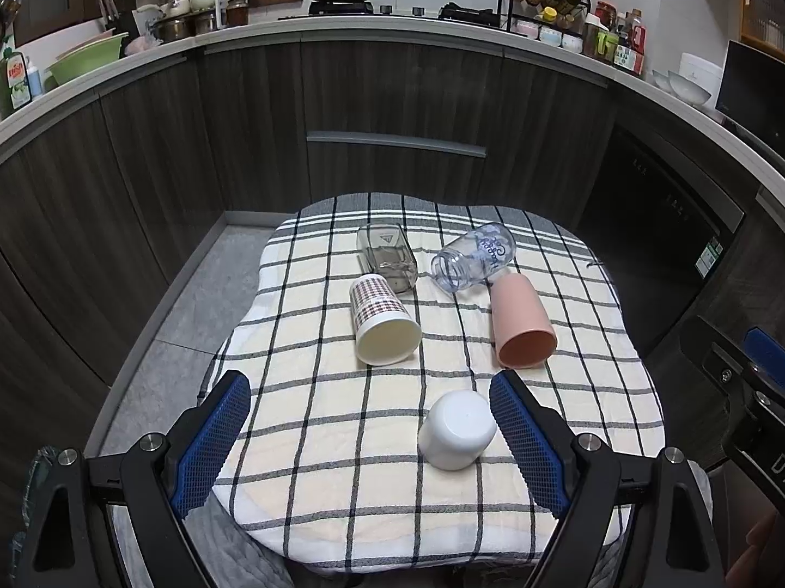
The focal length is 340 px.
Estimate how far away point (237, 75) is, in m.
0.88
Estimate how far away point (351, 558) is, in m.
0.22
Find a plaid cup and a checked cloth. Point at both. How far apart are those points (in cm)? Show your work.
Plaid cup: pixel (382, 320), depth ≈ 33.6 cm
Checked cloth: pixel (320, 486), depth ≈ 27.5 cm
Offset in the image plane ≈ 16.7 cm
Depth offset = 33.6 − 27.5 = 6.1 cm
Distance = √(offset in the image plane² + depth offset²) = √(16.7² + 6.1²) = 17.8 cm
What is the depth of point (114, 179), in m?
0.65
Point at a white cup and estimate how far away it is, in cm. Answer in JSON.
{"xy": [457, 430], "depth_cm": 25.8}
